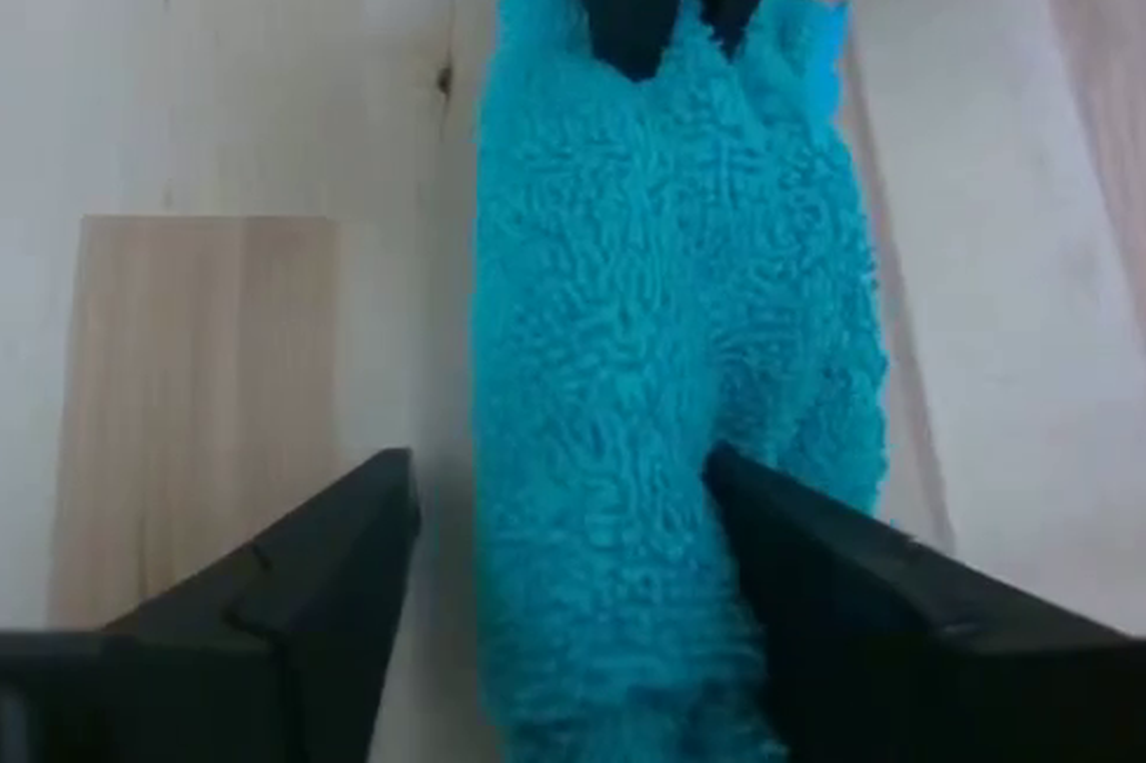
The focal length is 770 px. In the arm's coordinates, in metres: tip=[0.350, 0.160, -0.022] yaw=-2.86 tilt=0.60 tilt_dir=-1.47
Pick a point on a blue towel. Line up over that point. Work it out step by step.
Blue towel: at (677, 325)
Spot straight below the gripper: (552, 475)
Gap right in the picture ~ 0.013 m
Gap up in the picture ~ 0.018 m
Picture right, in the arm's axes = (cos(yaw), sin(yaw)) = (cos(-2.86), sin(-2.86)) = (-0.961, -0.278)
Picture up, in the arm's axes = (-sin(yaw), cos(yaw)) = (0.278, -0.961)
Move = gap right * picture right + gap up * picture up = 0.013 * (-0.961, -0.278) + 0.018 * (0.278, -0.961) = (-0.007, -0.021) m
Target = tip + move = (0.350, 0.160) + (-0.007, -0.021) = (0.343, 0.139) m
Length of the move = sqrt((-0.007)**2 + (-0.021)**2) = 0.022 m
Lined up to begin with (within 0.02 m)? 0.022 >= 0.02, so no
